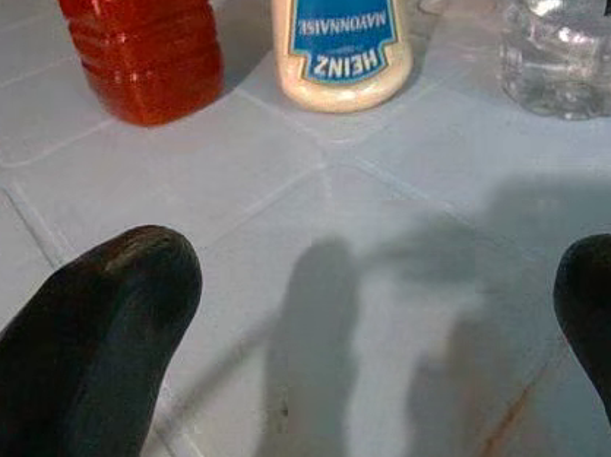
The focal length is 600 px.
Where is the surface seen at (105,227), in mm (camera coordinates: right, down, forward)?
(-71, 0, 216)

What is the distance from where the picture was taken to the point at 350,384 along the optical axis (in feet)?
0.489

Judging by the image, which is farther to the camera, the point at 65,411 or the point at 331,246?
the point at 331,246

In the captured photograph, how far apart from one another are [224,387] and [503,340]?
0.073m

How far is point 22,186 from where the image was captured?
0.810ft

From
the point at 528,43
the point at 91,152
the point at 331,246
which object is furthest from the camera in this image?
the point at 91,152

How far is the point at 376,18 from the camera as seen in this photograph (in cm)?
23.5

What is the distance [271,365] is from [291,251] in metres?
0.045

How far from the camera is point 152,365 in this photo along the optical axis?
89mm

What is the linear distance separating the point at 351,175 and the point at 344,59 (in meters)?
0.052

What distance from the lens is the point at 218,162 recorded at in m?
0.242

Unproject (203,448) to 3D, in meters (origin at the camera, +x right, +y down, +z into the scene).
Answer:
(-0.024, 0.052, 0.141)

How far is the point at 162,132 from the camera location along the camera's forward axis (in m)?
0.268

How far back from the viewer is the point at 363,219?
20.0 centimetres

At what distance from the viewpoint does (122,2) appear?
0.776 ft

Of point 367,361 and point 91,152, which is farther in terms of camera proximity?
point 91,152

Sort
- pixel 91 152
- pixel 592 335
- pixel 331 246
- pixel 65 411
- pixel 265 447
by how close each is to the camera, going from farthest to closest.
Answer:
pixel 91 152 > pixel 331 246 > pixel 265 447 > pixel 592 335 > pixel 65 411

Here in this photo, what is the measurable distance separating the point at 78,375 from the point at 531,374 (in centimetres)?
11.3

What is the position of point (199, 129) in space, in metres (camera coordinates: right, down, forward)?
(-0.046, -0.044, 0.266)

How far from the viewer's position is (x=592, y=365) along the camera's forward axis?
3.50 inches

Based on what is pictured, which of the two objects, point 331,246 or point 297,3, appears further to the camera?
point 297,3

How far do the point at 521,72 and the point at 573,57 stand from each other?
2.3 cm
